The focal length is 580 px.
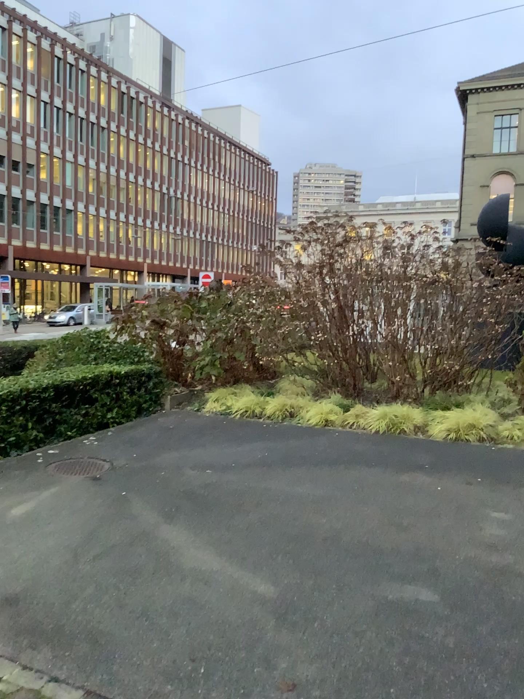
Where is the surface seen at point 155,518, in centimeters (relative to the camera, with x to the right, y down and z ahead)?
(-80, 134, 441)

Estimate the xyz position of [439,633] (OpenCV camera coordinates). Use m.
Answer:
(0.89, 1.45, 2.89)

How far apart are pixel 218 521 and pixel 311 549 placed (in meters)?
0.81

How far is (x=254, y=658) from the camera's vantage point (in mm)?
2650

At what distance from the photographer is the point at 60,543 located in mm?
3941

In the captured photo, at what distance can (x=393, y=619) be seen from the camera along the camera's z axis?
3.00 m

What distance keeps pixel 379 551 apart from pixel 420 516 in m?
0.79

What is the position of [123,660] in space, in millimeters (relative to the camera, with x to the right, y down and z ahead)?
(-621, 1434, 2611)

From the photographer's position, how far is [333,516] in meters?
4.50

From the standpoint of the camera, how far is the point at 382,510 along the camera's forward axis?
461 centimetres

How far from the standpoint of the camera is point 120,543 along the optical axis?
3941 mm

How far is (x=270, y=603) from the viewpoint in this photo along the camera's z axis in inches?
124

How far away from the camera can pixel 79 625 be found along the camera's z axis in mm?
2904

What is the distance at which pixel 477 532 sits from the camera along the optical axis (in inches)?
165
